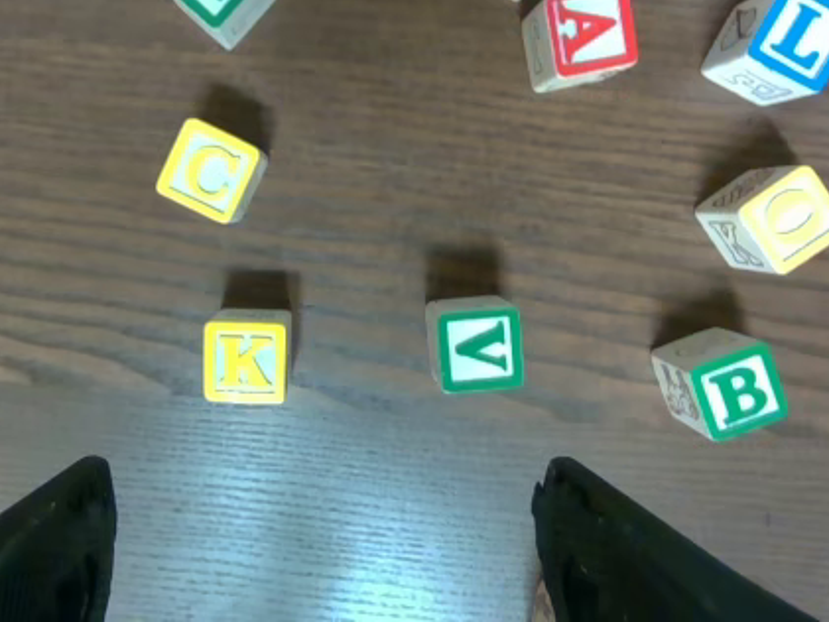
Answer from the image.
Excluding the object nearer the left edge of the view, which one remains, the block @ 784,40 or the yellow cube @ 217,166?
the block
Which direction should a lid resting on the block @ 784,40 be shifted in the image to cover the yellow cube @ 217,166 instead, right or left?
left
